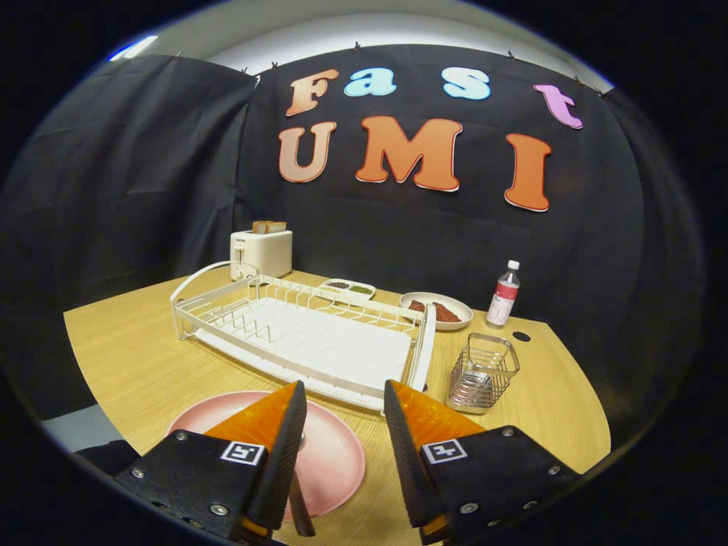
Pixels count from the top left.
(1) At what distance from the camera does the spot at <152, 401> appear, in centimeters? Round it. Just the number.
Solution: 17
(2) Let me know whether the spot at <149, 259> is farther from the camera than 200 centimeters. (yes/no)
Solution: no
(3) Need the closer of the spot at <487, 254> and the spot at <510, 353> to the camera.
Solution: spot at <510, 353>
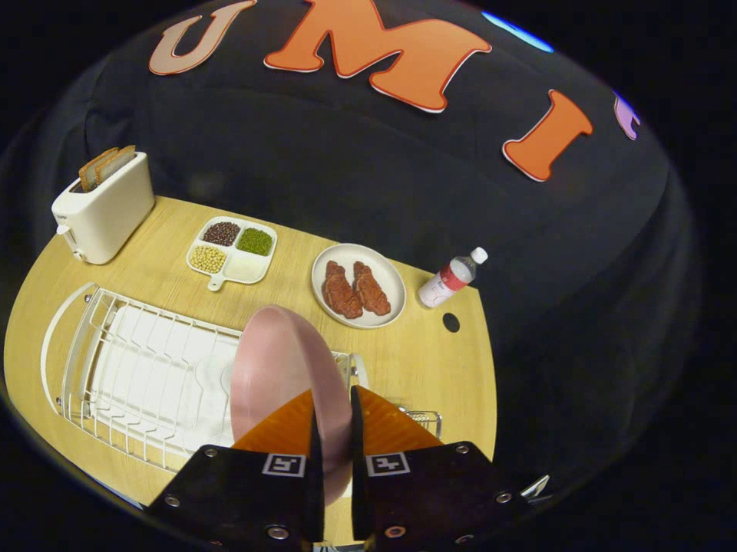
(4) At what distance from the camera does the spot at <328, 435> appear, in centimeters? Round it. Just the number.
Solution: 8
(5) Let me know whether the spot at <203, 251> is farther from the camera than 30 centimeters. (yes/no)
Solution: yes
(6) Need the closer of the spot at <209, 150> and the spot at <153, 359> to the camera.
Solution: spot at <153, 359>
